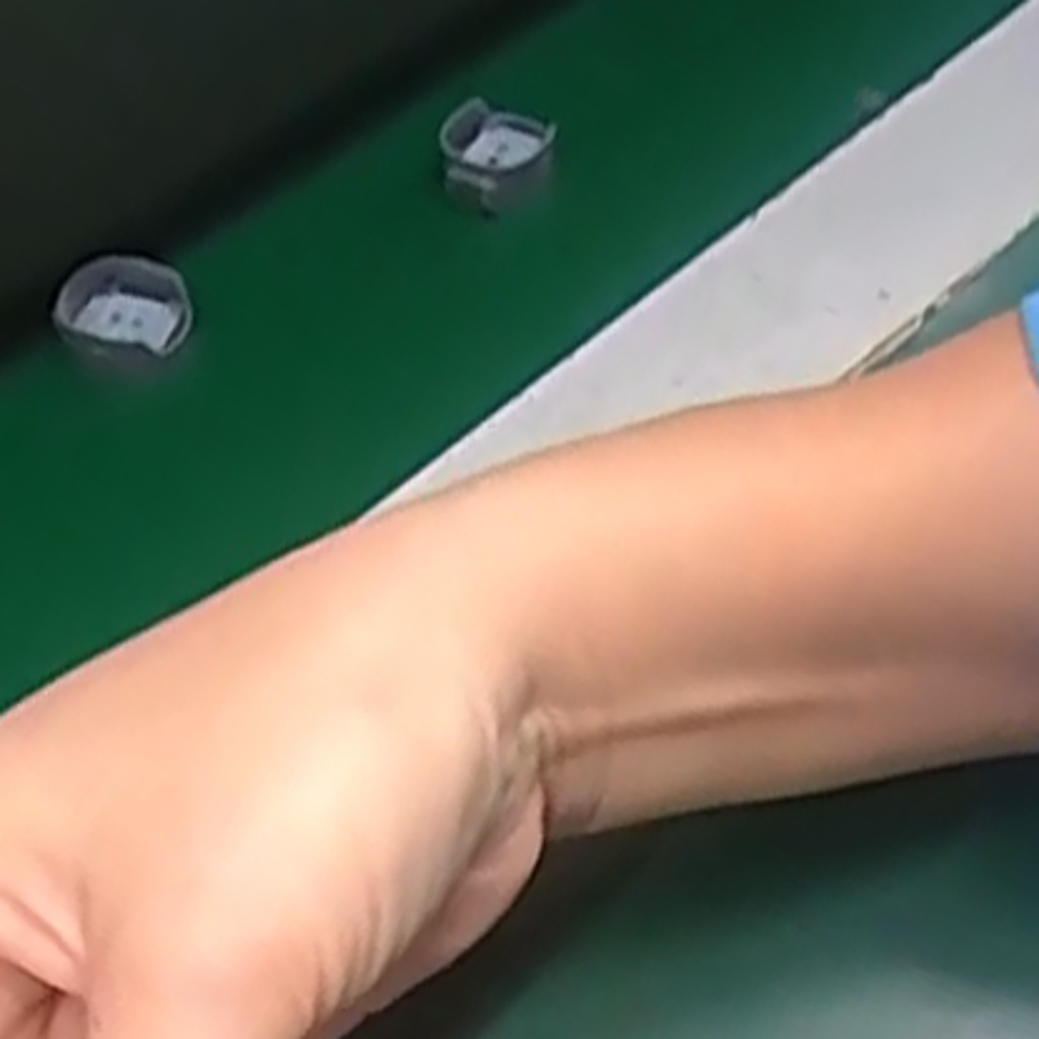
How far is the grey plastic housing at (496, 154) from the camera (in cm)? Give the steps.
Endpoints: (438, 134), (548, 171)
Actual size ~ 2.8 cm
Size in the image = sqrt((548 - 438)**2 + (171 - 134)**2) = 116 px
Focal length ~ 1720 px
Depth = focal length * actual size / size in the image = 1720 * 2.8 / 116 = 41.5 cm
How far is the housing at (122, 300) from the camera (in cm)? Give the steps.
Endpoints: (54, 306), (192, 306)
Actual size ~ 3.0 cm
Size in the image = 192 - 54 = 138 px
Depth = focal length * actual size / size in the image = 1720 * 3.0 / 138 = 37.4 cm
